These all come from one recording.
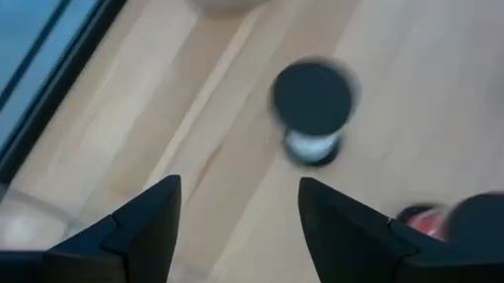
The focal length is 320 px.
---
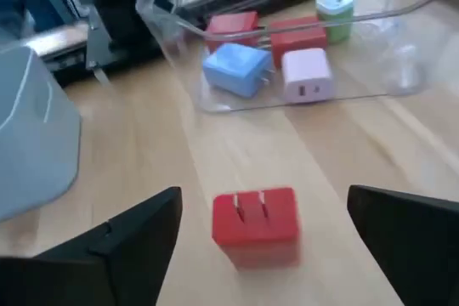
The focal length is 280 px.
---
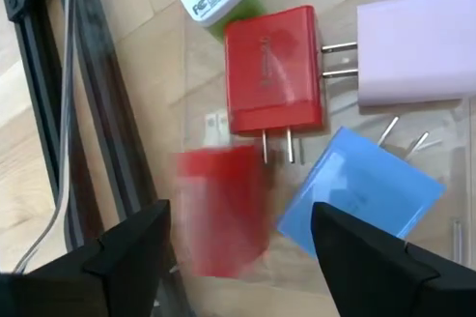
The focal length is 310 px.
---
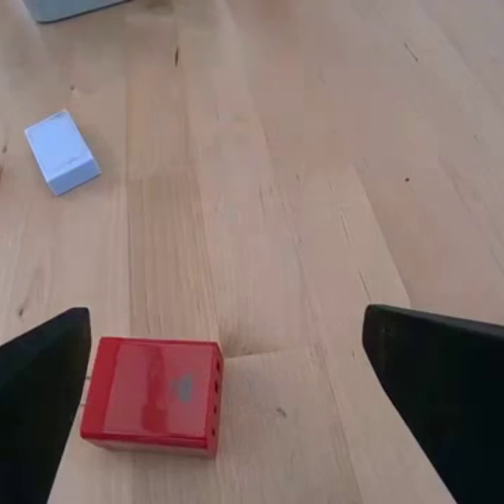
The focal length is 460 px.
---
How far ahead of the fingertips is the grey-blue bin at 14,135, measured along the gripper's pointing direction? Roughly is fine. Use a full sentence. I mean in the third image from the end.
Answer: Along where the gripper points, the separation between its tips and the grey-blue bin at 14,135 is 9 centimetres.
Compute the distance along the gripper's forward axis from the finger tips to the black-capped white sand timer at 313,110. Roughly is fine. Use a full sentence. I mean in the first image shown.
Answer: The approach-axis offset between the TCP and the black-capped white sand timer at 313,110 is 7 centimetres.
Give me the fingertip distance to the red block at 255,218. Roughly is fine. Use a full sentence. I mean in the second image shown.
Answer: Measured at the fingertips, my distance to the red block at 255,218 is 4 centimetres.
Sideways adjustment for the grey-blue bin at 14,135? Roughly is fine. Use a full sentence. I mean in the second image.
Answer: Taken left-right from the claw, the grey-blue bin at 14,135 is located 18 centimetres left.
